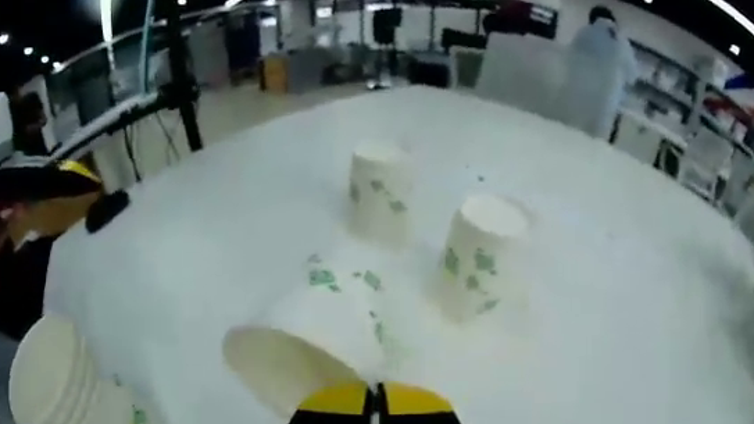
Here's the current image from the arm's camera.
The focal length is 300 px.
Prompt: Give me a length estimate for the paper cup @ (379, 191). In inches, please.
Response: Maybe 3.7 in.

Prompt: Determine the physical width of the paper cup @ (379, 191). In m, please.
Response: 0.054 m wide.

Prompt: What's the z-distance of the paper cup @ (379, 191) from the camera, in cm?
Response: Its depth is about 24.6 cm.

